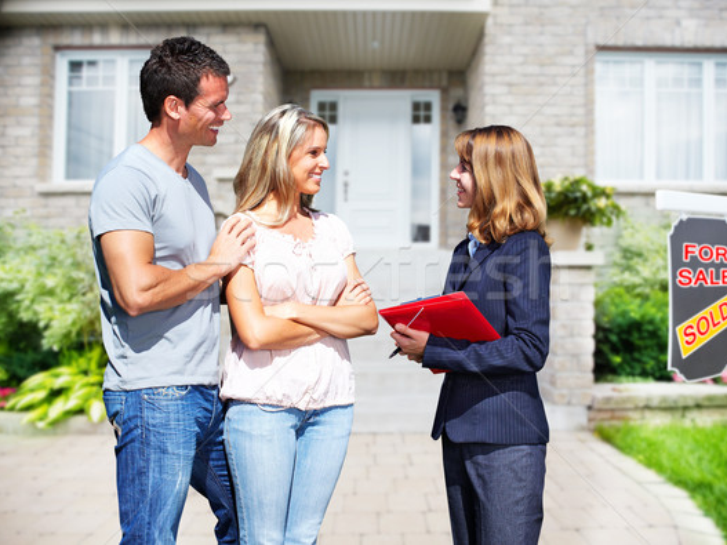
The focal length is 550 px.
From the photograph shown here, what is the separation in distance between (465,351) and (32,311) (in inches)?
198

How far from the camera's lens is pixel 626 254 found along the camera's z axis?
21.5 ft

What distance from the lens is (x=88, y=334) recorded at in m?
5.31

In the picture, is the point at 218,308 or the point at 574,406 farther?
the point at 574,406

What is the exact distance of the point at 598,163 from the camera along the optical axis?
7494 mm

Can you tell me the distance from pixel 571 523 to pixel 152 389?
2.40m

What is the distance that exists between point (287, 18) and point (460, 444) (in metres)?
6.61

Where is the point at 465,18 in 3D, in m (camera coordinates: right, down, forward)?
(1.30, -3.22, 6.92)

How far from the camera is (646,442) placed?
3.93 meters

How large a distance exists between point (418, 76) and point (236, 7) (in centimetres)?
281

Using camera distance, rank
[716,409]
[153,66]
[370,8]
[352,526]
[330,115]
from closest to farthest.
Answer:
[153,66] → [352,526] → [716,409] → [370,8] → [330,115]

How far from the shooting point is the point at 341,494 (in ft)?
10.7

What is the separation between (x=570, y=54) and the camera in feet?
22.8

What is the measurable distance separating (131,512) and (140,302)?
55 centimetres

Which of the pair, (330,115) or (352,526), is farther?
(330,115)

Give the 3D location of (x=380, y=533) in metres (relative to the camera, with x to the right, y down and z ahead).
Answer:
(0.09, 1.33, 2.78)

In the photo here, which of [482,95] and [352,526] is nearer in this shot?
[352,526]

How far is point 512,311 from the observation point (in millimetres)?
1524

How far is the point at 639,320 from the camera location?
16.4 ft

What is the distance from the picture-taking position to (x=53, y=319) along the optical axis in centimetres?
503

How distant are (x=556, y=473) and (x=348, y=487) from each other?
1364 millimetres

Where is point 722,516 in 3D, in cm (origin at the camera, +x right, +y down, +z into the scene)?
(190, 129, 285)

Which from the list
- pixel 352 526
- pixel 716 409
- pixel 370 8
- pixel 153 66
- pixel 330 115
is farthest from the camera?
pixel 330 115
